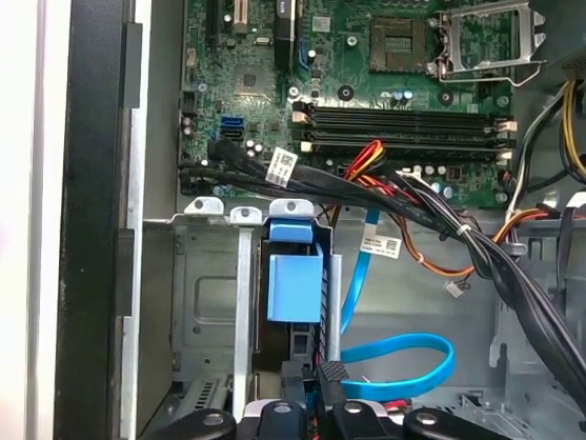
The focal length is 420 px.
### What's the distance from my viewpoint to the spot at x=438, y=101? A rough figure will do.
31cm

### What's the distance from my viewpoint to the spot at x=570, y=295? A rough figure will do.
30cm

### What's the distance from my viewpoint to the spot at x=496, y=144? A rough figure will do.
30cm

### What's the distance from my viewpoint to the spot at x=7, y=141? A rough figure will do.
31cm

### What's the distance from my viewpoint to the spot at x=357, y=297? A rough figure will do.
26cm

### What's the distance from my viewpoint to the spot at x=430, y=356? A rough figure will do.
32cm

